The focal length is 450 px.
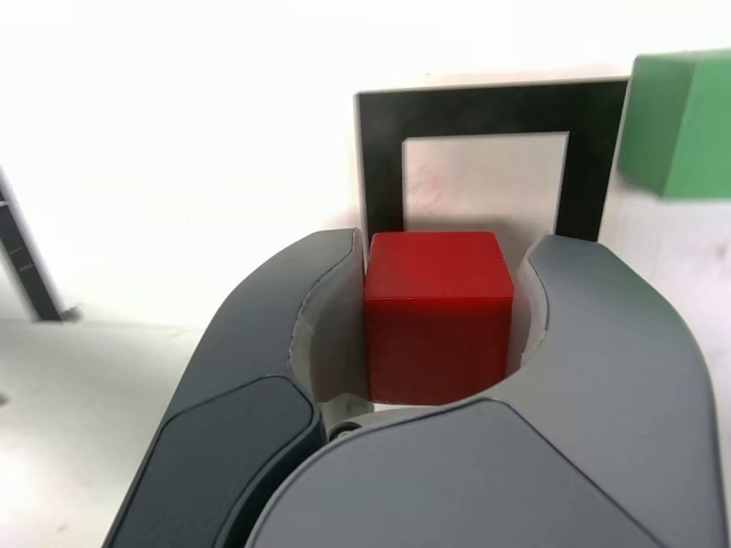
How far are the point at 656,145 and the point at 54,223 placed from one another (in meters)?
0.255

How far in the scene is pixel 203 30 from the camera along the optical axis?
167mm

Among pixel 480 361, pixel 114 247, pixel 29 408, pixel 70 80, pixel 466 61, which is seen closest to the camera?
pixel 480 361

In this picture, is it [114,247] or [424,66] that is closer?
[424,66]

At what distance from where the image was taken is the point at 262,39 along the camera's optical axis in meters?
0.165

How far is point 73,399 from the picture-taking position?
0.275 meters

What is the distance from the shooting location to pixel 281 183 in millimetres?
191

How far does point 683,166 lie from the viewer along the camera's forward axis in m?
0.129

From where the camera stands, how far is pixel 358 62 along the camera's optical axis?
165mm

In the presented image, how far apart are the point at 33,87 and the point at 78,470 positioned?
0.258 meters

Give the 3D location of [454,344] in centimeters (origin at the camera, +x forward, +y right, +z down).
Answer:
(12.0, 2.5, 1.9)

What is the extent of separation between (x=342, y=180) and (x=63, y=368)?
20.9 centimetres

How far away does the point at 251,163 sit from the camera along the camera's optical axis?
0.618 ft

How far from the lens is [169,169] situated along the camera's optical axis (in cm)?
19.4

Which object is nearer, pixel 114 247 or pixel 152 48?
pixel 152 48

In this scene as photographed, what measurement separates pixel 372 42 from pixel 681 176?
4.34 inches

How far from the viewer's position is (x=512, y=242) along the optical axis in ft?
0.623

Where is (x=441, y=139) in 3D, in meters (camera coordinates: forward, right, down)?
(0.174, 0.031, -0.053)

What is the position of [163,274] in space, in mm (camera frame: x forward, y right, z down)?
(221, -99, 0)

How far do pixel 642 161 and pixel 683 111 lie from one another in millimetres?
26

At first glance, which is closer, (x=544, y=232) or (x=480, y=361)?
(x=480, y=361)

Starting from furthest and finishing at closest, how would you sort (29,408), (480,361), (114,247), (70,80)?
(29,408), (114,247), (70,80), (480,361)

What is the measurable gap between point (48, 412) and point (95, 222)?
0.154m
